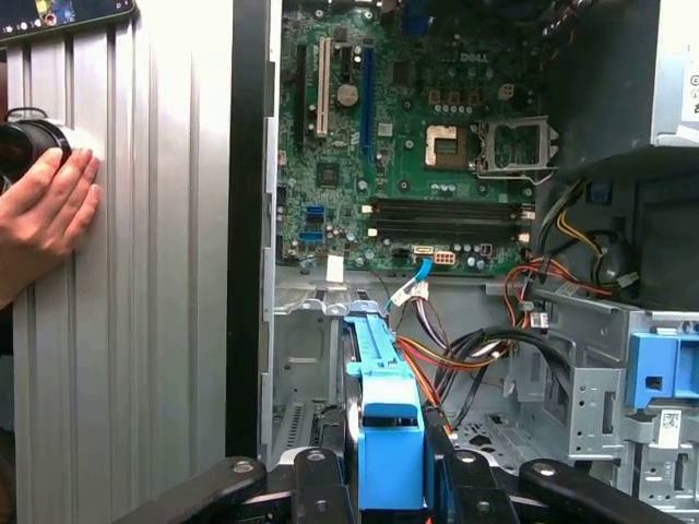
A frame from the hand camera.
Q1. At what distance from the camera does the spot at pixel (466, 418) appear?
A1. 16.9 in or so.

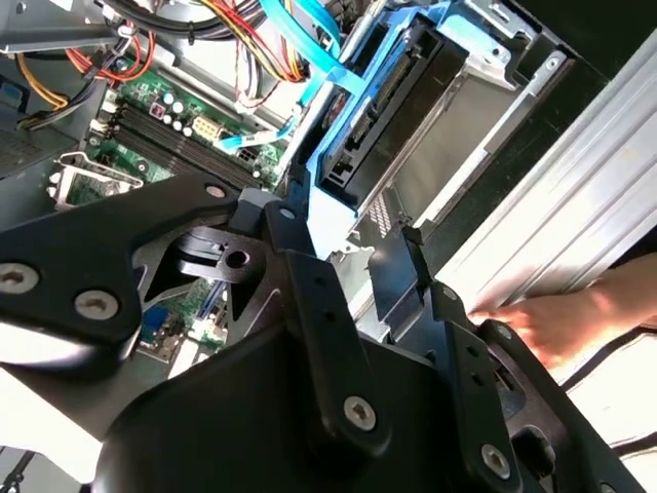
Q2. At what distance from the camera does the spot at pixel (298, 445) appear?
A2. 2.4 in or so.

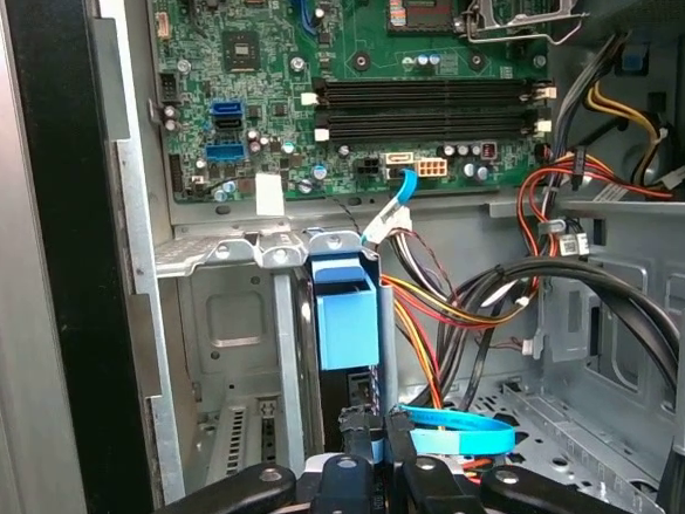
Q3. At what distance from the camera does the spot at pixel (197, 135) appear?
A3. 10.9 in or so.

